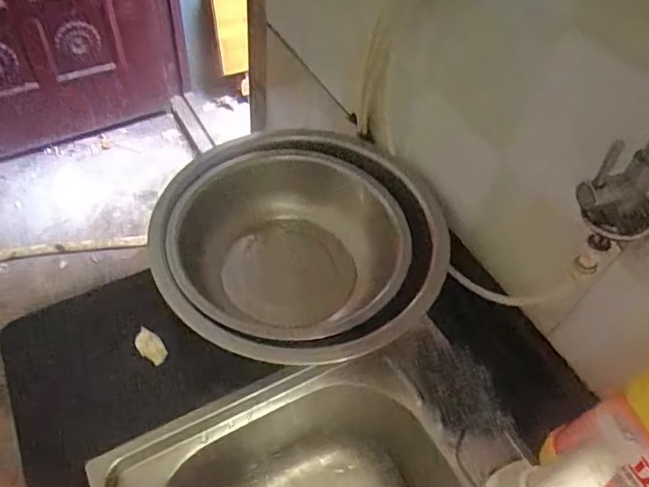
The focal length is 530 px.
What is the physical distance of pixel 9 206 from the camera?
159.3cm

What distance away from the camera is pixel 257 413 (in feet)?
1.93

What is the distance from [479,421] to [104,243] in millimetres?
1279

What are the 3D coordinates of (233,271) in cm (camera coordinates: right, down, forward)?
(-12.2, 3.8, 70.7)

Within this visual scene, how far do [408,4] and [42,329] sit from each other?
55.7cm

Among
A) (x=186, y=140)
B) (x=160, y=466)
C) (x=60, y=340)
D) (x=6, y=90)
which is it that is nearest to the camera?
(x=160, y=466)

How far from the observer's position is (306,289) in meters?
0.71

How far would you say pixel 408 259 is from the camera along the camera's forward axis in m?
0.61

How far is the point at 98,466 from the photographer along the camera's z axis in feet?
1.71

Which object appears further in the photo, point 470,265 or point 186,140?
point 186,140

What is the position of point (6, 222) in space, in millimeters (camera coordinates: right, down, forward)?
(-989, -65, 1591)

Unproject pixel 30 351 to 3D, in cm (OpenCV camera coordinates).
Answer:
(-33.3, 12.3, 58.1)

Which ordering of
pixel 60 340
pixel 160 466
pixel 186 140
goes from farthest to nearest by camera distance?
1. pixel 186 140
2. pixel 60 340
3. pixel 160 466

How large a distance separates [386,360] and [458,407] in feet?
0.30

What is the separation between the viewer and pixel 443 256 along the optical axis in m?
0.62

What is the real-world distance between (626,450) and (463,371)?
0.16m

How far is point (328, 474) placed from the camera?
2.252 ft

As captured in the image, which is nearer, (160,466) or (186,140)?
(160,466)

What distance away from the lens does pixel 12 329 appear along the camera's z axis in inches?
22.98

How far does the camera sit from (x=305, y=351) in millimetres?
533

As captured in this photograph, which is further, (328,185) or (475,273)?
(328,185)

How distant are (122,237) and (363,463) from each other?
3.662ft

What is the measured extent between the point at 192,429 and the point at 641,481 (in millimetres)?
406
